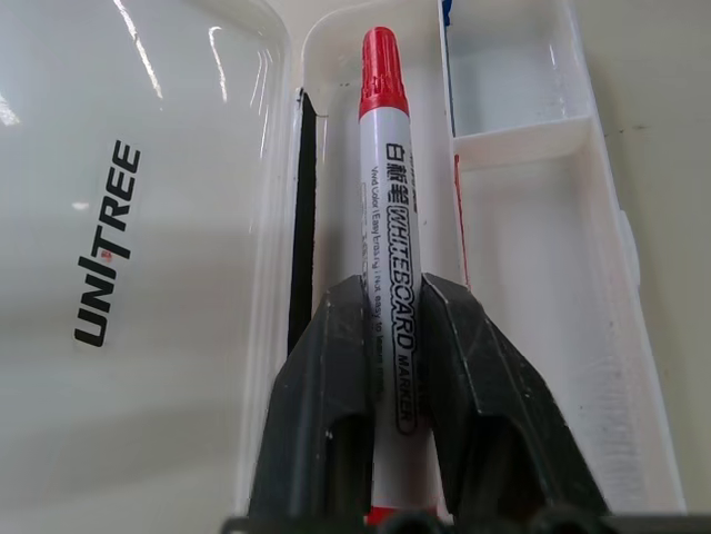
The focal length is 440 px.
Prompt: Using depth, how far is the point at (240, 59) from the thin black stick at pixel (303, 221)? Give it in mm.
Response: approximately 62 mm

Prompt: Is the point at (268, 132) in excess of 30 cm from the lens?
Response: no

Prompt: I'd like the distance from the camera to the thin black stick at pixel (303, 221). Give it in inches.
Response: approximately 5.4 in

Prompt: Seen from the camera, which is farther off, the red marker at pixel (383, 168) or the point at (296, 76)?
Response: the point at (296, 76)

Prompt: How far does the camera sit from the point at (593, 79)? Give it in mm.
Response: approximately 137 mm

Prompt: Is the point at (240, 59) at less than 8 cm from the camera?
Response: no

